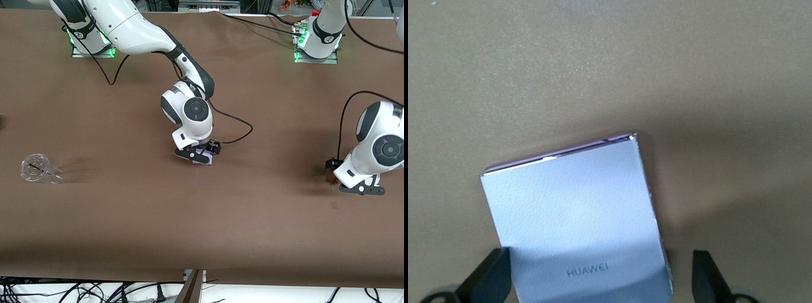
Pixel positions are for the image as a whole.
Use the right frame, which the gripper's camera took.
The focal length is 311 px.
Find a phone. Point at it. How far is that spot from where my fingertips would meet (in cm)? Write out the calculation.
Where the fingertips would meet: pixel (604, 258), depth ≈ 16.4 cm
Phone: pixel (579, 232), depth ≈ 14.7 cm
Ahead = object depth - fingertip depth = 14.7 - 16.4 = -1.7 cm
Right of the fingertips ≈ -1.1 cm
Down from the fingertips ≈ -1.8 cm
Distance = √(ahead² + right² + down²) = √((-1.7)² + (-1.1)² + (-1.8)²) = 2.7 cm
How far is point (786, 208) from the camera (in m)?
0.157
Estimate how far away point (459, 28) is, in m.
0.150
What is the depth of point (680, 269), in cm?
16.3
